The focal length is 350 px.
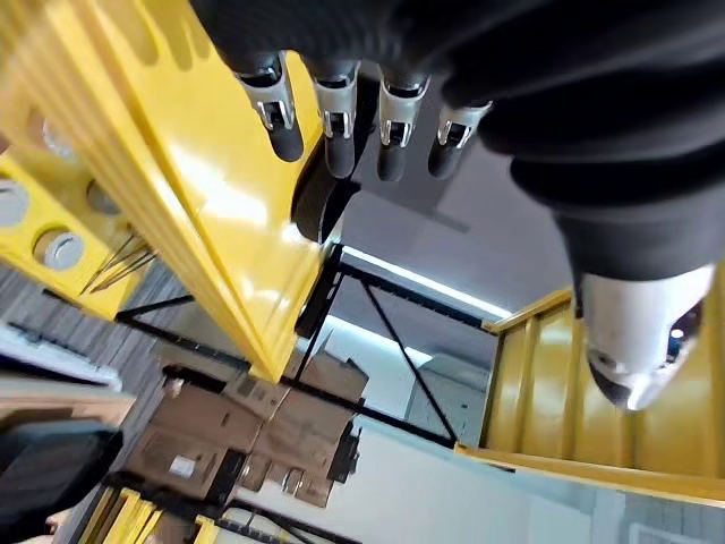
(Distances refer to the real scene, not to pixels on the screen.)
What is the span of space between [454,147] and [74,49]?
157mm

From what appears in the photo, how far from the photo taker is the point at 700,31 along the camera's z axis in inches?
1.59

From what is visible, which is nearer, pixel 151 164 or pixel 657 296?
pixel 657 296

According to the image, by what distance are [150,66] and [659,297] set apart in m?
0.199

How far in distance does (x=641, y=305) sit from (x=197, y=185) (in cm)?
22.4

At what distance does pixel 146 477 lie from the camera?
1746 millimetres

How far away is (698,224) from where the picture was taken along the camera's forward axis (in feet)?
0.224

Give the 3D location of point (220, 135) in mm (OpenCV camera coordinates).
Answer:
(-91, -97, 216)

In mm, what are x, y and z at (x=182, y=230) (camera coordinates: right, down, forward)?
(-118, -40, 224)

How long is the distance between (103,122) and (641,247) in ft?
0.632

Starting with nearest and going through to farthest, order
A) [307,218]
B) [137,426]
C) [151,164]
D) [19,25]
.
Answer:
[19,25] < [151,164] < [307,218] < [137,426]

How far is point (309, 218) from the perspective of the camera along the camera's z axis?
18.21 inches

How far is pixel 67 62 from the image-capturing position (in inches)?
4.84

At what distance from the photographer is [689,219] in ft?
0.220

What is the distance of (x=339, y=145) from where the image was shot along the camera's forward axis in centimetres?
18.0

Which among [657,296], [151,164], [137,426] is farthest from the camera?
[137,426]

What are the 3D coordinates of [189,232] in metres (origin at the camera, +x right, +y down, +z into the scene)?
(-0.118, -0.040, 0.232)

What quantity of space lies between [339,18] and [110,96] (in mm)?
128

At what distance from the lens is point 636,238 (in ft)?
0.247

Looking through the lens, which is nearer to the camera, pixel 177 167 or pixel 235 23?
pixel 235 23

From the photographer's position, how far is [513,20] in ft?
0.158

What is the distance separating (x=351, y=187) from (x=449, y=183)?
1.690 ft

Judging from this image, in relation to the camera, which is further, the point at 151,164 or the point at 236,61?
the point at 151,164
